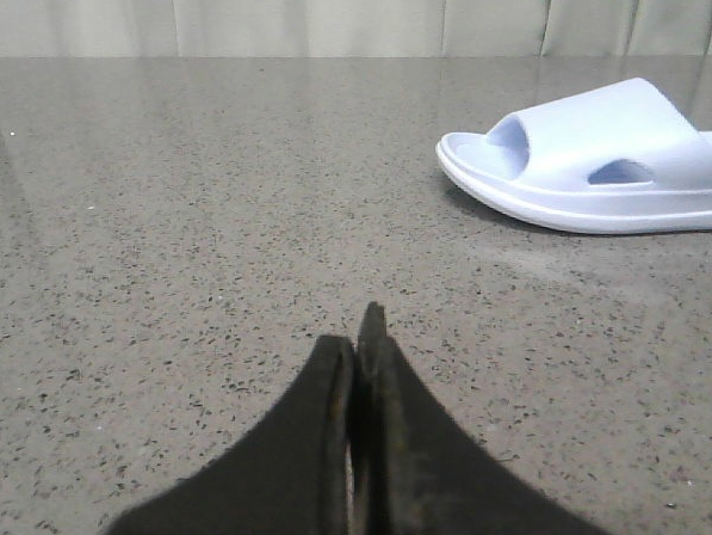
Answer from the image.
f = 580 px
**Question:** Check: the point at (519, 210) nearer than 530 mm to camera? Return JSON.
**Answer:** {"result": true}

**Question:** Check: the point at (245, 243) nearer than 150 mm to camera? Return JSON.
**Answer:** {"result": false}

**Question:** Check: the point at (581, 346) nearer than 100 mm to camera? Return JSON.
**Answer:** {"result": false}

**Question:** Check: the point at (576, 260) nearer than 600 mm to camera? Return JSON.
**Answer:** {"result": true}

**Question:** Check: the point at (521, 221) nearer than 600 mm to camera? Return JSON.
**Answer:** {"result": true}

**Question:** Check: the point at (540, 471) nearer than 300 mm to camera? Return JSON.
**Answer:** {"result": true}

